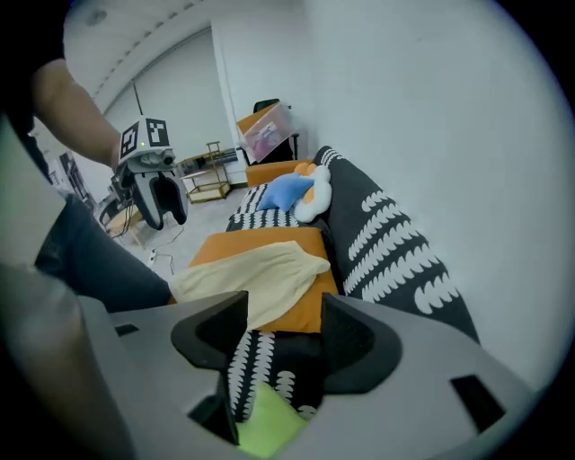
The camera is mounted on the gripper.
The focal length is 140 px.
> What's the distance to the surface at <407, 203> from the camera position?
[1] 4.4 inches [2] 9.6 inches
2
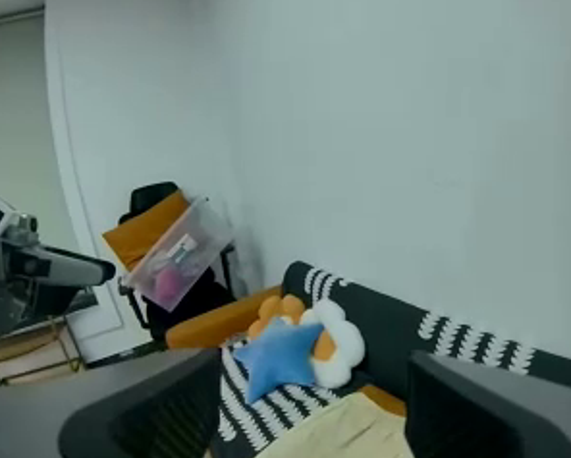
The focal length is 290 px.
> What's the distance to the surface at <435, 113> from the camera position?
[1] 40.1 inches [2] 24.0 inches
2
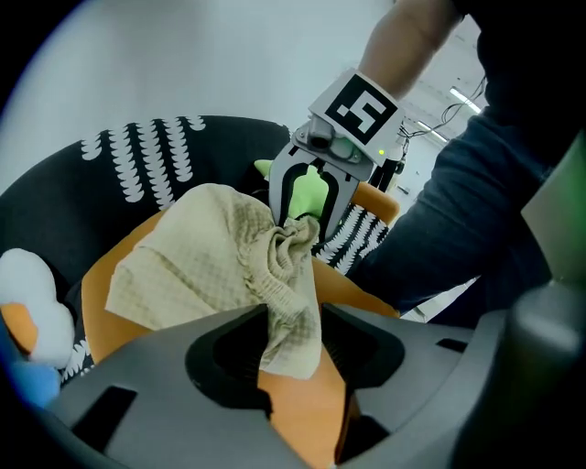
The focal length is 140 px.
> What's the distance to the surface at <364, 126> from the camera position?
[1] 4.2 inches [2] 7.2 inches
1
